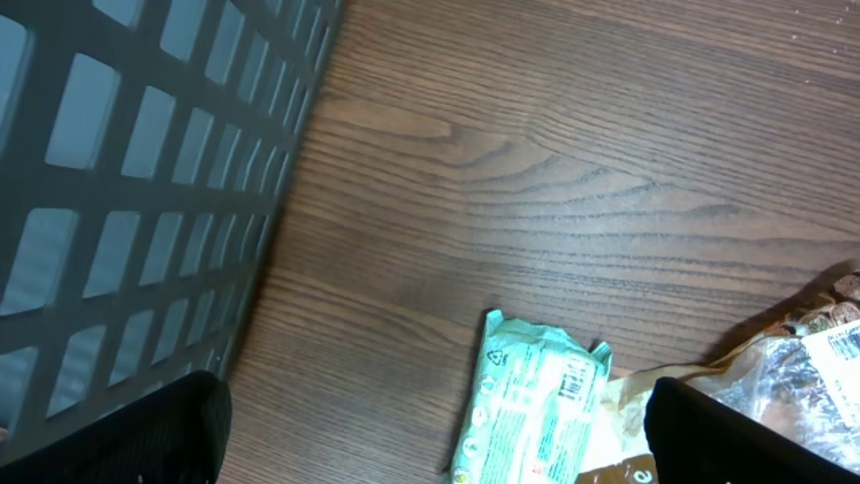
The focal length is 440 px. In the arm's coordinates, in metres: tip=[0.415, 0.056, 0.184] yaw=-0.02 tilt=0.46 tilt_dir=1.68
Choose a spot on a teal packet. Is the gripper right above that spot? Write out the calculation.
Teal packet: at (542, 377)
Spot straight below the gripper: (448, 295)
Error right in the image: about 0.057 m
Error up in the image: about -0.044 m
Image right, in the arm's axes = (cos(yaw), sin(yaw)) = (cos(-0.02), sin(-0.02)) = (1.000, -0.020)
Image up, in the arm's axes = (-sin(yaw), cos(yaw)) = (0.020, 1.000)
Move = error right * image right + error up * image up = 0.057 * (1.000, -0.020) + (-0.044) * (0.020, 1.000) = (0.056, -0.045) m
New position = tip + move = (0.415, 0.056) + (0.056, -0.045) = (0.471, 0.011) m
Distance to move = sqrt(0.056^2 + (-0.045)^2) = 0.072 m
Lined up (within 0.02 m)? 0.072 >= 0.02, so no
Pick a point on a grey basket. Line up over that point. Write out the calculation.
Grey basket: at (159, 89)
Spot straight below the gripper: (448, 295)
Error right in the image: about -0.082 m
Error up in the image: about 0.078 m
Image right, in the arm's axes = (cos(yaw), sin(yaw)) = (cos(-0.02), sin(-0.02)) = (1.000, -0.020)
Image up, in the arm's axes = (-sin(yaw), cos(yaw)) = (0.020, 1.000)
Move = error right * image right + error up * image up = -0.082 * (1.000, -0.020) + 0.078 * (0.020, 1.000) = (-0.080, 0.080) m
New position = tip + move = (0.415, 0.056) + (-0.080, 0.080) = (0.335, 0.136) m
Distance to move = sqrt((-0.080)^2 + 0.080^2) = 0.113 m
Lined up already (within 0.02 m)? 0.113 >= 0.02, so no
